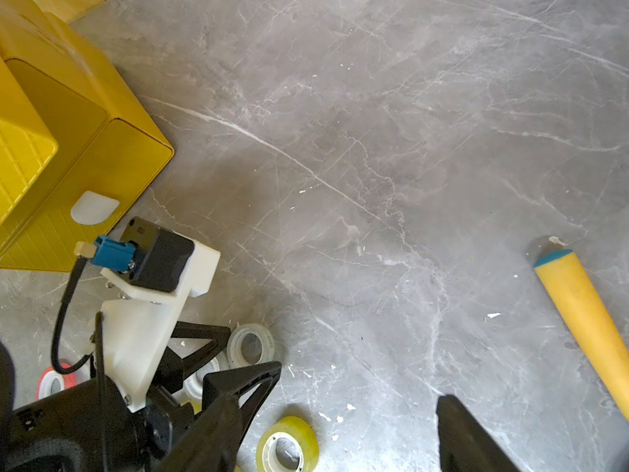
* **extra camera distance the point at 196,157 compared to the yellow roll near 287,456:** 9.2 centimeters
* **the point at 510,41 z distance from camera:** 25.2 centimeters
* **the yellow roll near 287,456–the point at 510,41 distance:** 37.5 centimeters
